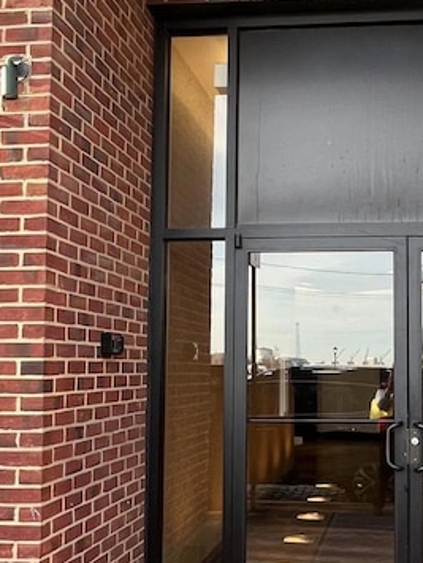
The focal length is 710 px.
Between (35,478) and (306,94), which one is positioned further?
(306,94)

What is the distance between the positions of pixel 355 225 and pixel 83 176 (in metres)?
1.47

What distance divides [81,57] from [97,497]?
2014mm

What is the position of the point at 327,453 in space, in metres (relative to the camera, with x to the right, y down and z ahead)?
(0.64, 0.95, 3.82)

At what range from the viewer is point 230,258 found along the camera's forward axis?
4.05 meters

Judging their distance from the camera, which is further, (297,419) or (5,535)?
(297,419)

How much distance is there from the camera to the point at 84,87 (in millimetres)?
3374

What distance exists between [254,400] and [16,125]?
73.5 inches

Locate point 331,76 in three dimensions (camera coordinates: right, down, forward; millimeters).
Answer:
(694, -1159, 4025)

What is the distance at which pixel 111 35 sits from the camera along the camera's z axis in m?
3.68

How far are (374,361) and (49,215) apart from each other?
1.84 m

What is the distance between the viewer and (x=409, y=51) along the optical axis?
12.9 feet

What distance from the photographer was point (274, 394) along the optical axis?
12.9 feet

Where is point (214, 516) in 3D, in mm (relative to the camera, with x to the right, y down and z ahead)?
(29, 1333, 4011)

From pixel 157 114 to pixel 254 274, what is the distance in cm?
110

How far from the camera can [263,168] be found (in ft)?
13.4

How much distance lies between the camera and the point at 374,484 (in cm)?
375

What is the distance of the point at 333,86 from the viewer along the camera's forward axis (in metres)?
4.02

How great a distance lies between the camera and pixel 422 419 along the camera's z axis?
3669mm

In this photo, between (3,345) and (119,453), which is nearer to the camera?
(3,345)

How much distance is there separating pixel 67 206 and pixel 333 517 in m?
2.16
